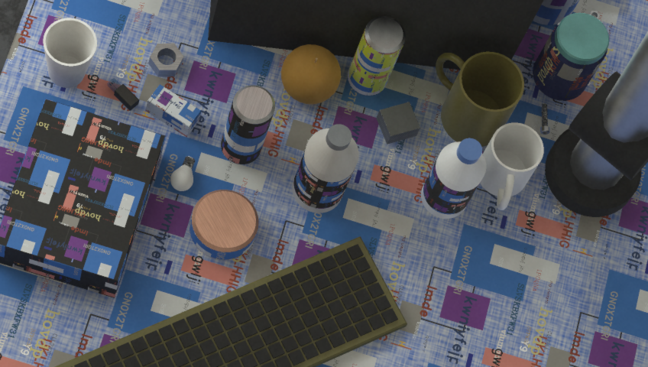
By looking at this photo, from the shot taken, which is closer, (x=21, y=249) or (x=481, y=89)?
(x=21, y=249)

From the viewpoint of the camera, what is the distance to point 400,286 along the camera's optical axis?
2.760 m

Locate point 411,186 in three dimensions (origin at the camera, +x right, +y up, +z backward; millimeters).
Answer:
(114, -4, -2817)

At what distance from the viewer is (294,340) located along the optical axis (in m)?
2.689

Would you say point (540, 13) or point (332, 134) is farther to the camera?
point (540, 13)

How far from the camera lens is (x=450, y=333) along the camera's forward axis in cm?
274.5

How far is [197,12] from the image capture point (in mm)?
2866

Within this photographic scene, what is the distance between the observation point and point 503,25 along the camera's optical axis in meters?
2.777

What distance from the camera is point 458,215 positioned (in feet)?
9.225

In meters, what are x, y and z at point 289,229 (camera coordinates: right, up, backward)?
(-0.044, -0.059, -2.765)

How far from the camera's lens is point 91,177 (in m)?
2.683

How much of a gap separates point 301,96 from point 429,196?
21.0 cm

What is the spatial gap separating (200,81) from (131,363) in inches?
15.98

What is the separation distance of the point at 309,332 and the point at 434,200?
241 millimetres

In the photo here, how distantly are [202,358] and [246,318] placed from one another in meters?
0.077

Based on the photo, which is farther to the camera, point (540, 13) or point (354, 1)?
point (540, 13)

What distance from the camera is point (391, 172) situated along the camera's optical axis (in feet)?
9.254
